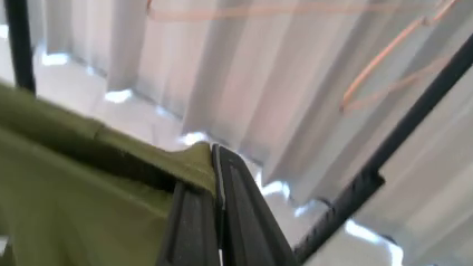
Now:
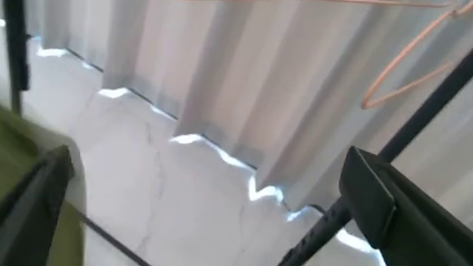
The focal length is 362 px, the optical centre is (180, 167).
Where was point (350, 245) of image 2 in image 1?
[360, 236]
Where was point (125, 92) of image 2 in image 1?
[129, 95]
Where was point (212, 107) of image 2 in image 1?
[216, 106]
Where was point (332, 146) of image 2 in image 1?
[336, 141]
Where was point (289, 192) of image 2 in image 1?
[296, 187]
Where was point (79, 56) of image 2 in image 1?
[83, 61]
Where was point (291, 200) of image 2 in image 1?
[298, 194]
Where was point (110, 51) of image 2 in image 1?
[113, 56]
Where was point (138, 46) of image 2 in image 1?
[141, 49]
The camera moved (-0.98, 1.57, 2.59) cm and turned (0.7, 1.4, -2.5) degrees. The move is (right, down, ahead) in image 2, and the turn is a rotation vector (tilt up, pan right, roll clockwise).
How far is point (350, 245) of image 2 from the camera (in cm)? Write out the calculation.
Same point in image 1: (360, 236)
Lens distortion: small
Corrected for the turn = (360, 236) rotated by (-0.7, -1.4, 2.5) degrees = (346, 247)
Parallax in x = 346 − 350 = -4 px, too small to triangulate
Depth ≈ 137.1 cm
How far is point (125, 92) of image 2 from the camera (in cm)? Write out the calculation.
Same point in image 1: (129, 95)
Lens distortion: small
Corrected for the turn = (129, 95) rotated by (-0.7, -1.4, 2.5) degrees = (123, 97)
Parallax in y = 97 − 92 = 5 px, too small to triangulate
Depth ≈ 165.5 cm
